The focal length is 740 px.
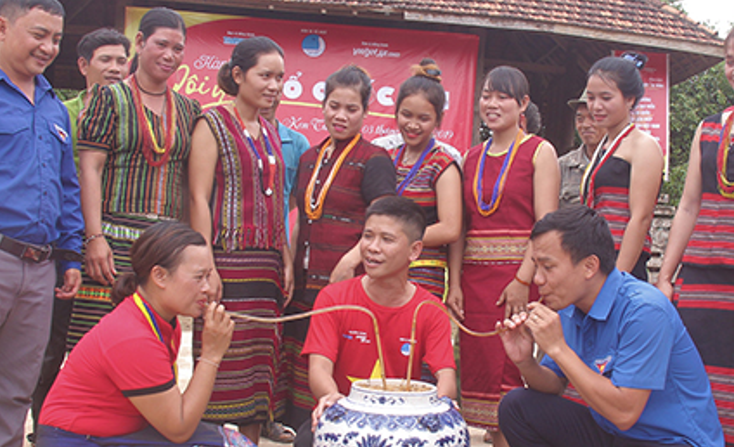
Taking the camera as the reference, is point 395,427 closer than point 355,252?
Yes

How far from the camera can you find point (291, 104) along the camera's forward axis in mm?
9355

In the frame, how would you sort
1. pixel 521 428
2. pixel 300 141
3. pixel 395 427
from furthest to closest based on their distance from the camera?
1. pixel 300 141
2. pixel 521 428
3. pixel 395 427

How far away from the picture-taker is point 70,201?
2.90m

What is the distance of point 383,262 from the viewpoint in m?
2.62

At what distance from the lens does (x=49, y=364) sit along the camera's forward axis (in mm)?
3478

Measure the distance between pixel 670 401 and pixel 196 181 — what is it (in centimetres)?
197

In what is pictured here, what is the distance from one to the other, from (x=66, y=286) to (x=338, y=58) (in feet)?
23.4

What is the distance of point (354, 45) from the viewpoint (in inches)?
377

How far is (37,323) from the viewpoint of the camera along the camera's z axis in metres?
2.77

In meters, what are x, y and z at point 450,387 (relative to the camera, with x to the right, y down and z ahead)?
(0.29, 0.56, 2.51)

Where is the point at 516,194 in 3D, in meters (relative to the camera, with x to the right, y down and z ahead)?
(0.65, -0.12, 3.17)

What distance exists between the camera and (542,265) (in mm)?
2298

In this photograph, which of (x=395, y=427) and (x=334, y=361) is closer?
(x=395, y=427)

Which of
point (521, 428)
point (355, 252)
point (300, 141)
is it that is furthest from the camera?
point (300, 141)

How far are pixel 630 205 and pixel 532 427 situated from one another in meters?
1.02

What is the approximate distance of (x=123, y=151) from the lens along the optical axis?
9.97 feet

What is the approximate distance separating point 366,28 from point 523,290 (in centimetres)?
717

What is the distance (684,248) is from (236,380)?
1.91 meters

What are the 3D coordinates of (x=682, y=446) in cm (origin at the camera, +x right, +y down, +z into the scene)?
(100, 70, 230)

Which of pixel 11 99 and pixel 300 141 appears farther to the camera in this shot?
pixel 300 141

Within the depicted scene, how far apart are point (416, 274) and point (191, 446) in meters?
1.23

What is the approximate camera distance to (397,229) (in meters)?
2.64
